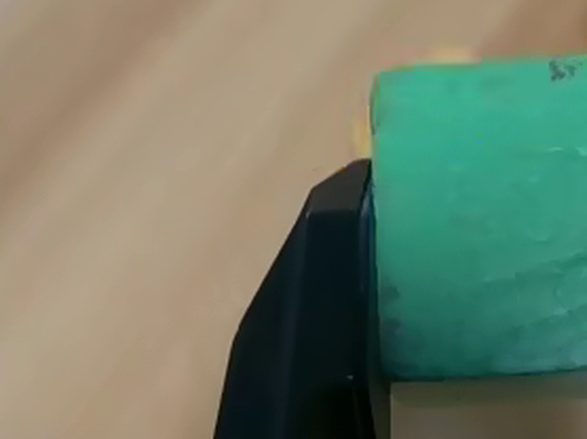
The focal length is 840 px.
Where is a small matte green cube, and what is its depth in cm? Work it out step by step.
Pixel: (541, 214)
Endpoints: (532, 59), (553, 381)
Apparent size = √((553 - 532)² + (381 - 59)²) = 323 px
Actual size ≈ 4.4 cm
Distance = focal length · actual size / apparent size = 840 · 4.4 / 323 = 11.4 cm
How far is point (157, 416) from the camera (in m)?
0.21
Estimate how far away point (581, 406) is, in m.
0.20
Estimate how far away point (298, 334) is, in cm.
8.9
